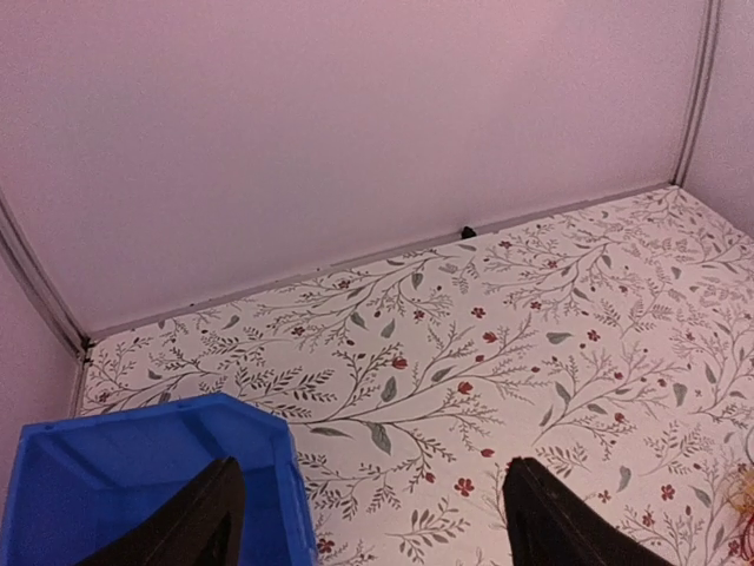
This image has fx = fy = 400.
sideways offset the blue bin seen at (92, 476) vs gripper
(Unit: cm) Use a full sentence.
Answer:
Lining my fingers up with the blue bin seen at (92, 476) takes a sideways move of 27.0 centimetres to the left.
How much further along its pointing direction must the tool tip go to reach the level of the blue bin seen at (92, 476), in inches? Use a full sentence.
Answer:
The remaining forward travel before the fingers are even with the blue bin seen at (92, 476) is 4.5 inches.
